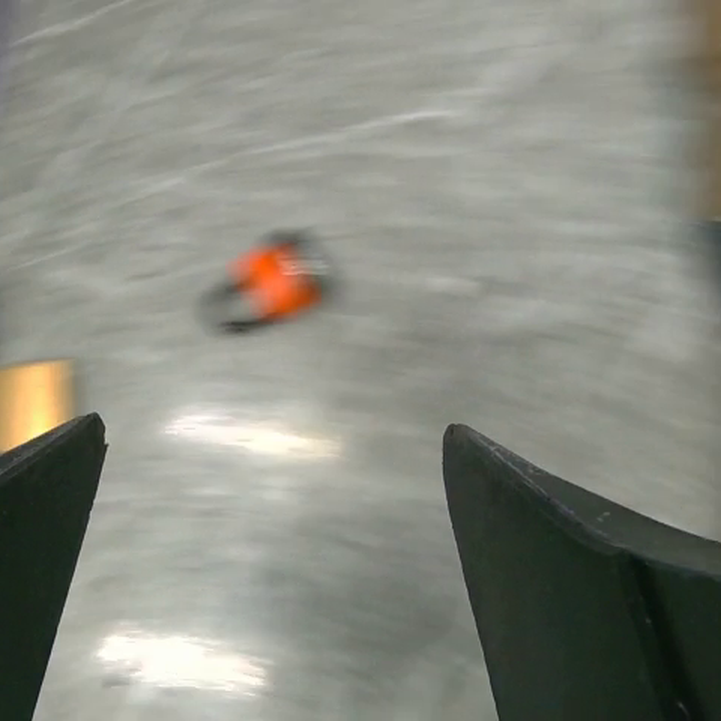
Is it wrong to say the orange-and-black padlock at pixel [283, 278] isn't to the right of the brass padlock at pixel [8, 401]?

yes

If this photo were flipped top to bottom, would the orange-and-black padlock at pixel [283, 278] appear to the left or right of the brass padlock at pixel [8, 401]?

right

